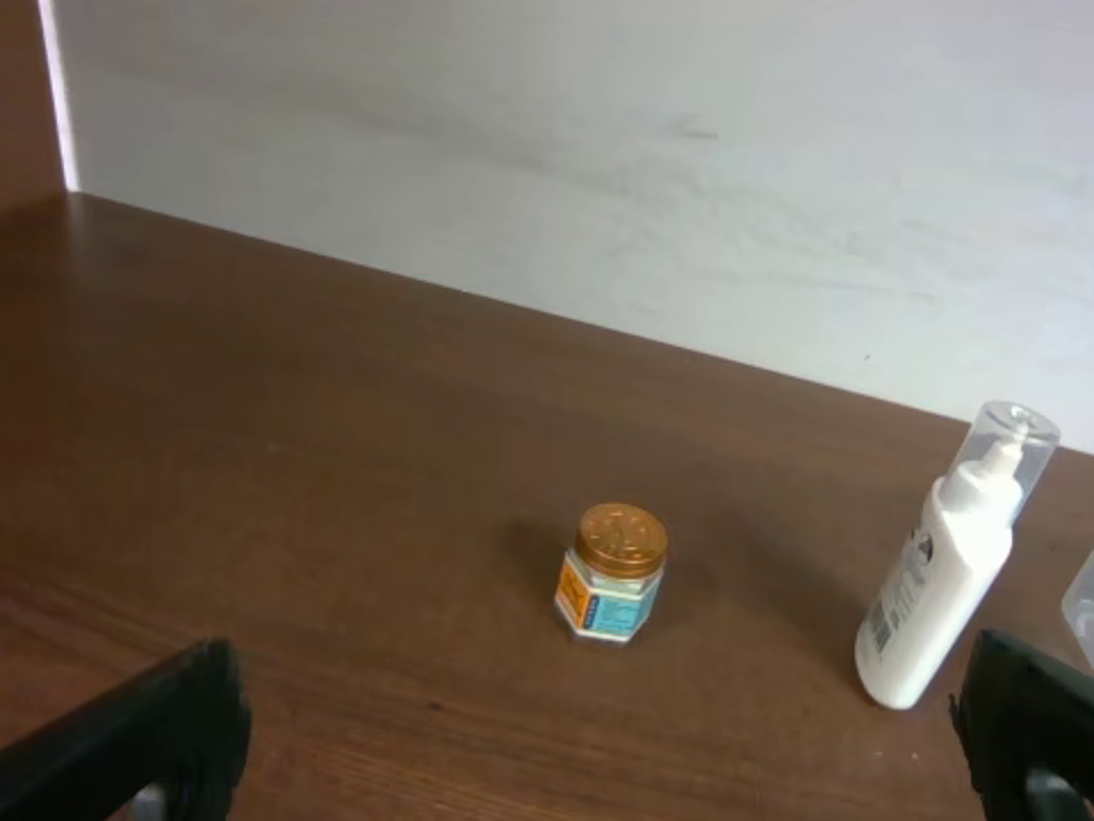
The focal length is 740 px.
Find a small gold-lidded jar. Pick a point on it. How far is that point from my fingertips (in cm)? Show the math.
Where the fingertips would meet: pixel (604, 674), depth ≈ 9.5 cm
Small gold-lidded jar: pixel (614, 573), depth ≈ 30.2 cm
Ahead = object depth − fingertip depth = 30.2 − 9.5 = 20.7 cm
Right of the fingertips ≈ 0.2 cm
Down from the fingertips ≈ 3.2 cm
Straight-line distance = √(ahead² + right² + down²) = √(20.7² + 0.2² + 3.2²) = 20.9 cm
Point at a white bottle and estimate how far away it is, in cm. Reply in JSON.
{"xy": [940, 573], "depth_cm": 28.9}
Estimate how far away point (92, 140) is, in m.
0.634
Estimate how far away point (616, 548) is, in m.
0.304
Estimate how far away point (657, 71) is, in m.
0.537
